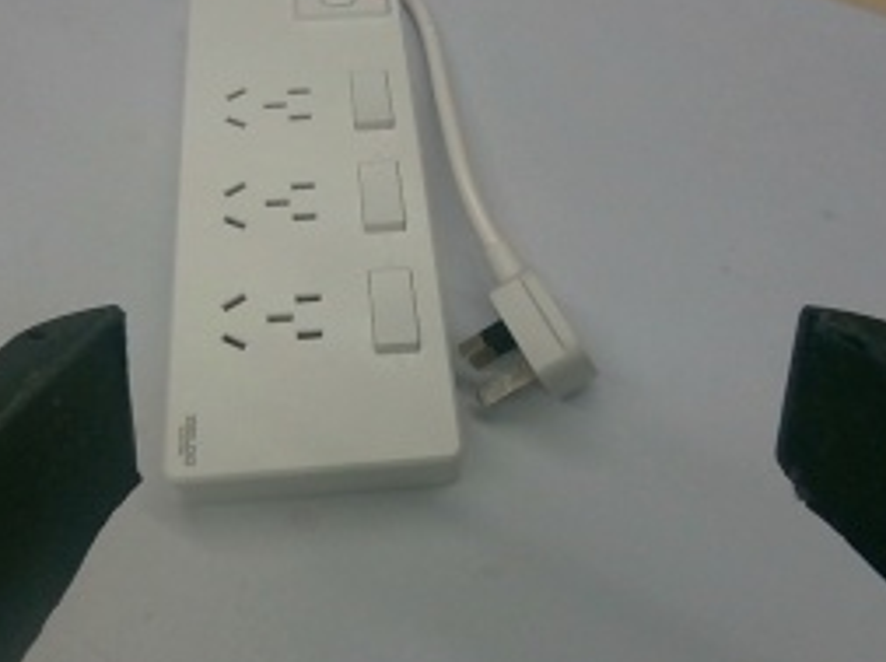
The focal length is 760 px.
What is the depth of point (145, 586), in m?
0.221
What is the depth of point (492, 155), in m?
0.300
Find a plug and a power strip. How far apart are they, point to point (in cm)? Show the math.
Plug: pixel (527, 352), depth ~ 22.5 cm
Power strip: pixel (309, 355), depth ~ 23.1 cm
Gap across the image ~ 6.5 cm
Depth gap = 23.1 - 22.5 = 0.6 cm
Total distance = sqrt(gap across the image**2 + depth gap**2) = sqrt(6.5**2 + 0.6**2) = 6.5 cm
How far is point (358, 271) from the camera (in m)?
0.245
